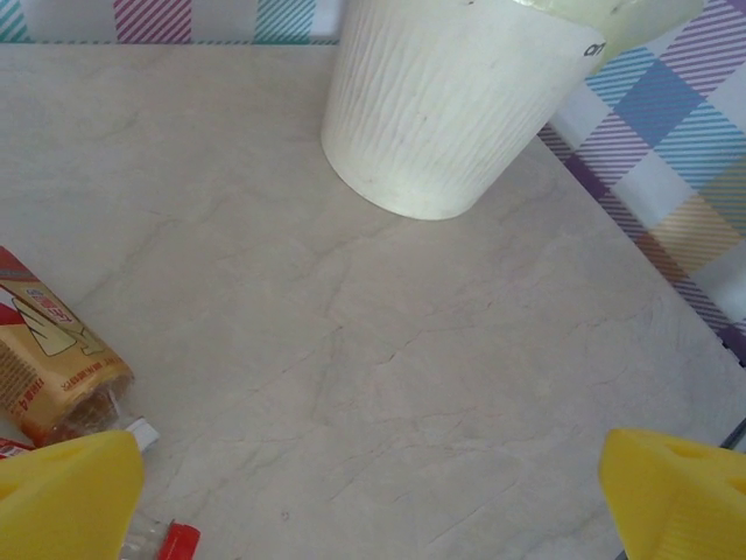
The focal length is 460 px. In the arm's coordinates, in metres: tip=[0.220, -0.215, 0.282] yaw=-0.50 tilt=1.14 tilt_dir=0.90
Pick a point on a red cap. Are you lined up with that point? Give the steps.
Red cap: pixel (178, 543)
Spot straight below the gripper: below the picture
Error right in the picture ≈ -0.034 m
Error up in the picture ≈ 0.011 m
Picture right, in the arm's axes = (cos(yaw), sin(yaw)) = (cos(-0.50), sin(-0.50)) = (0.878, -0.479)
Picture up, in the arm's axes = (-sin(yaw), cos(yaw)) = (0.479, 0.878)
Move = error right × picture right + error up × picture up = -0.034 × (0.878, -0.479) + 0.011 × (0.479, 0.878) = (-0.025, 0.026) m
Target = tip + move = (0.220, -0.215) + (-0.025, 0.026) = (0.195, -0.189) m
Distance to move = √((-0.025)² + 0.026²) = 0.036 m
Lined up (within 0.02 m)? 0.036 ≥ 0.02, so no
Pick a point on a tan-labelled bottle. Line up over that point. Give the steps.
Tan-labelled bottle: pixel (53, 368)
Spot straight below the gripper: below the picture
Error right in the picture ≈ -0.123 m
Error up in the picture ≈ 0.092 m
Picture right, in the arm's axes = (cos(yaw), sin(yaw)) = (cos(-0.50), sin(-0.50)) = (0.878, -0.479)
Picture up, in the arm's axes = (-sin(yaw), cos(yaw)) = (0.479, 0.878)
Move = error right × picture right + error up × picture up = -0.123 × (0.878, -0.479) + 0.092 × (0.479, 0.878) = (-0.064, 0.140) m
Target = tip + move = (0.220, -0.215) + (-0.064, 0.140) = (0.156, -0.075) m
Distance to move = √((-0.064)² + 0.140²) = 0.154 m
Lined up before the move (within 0.02 m)? 0.154 ≥ 0.02, so no
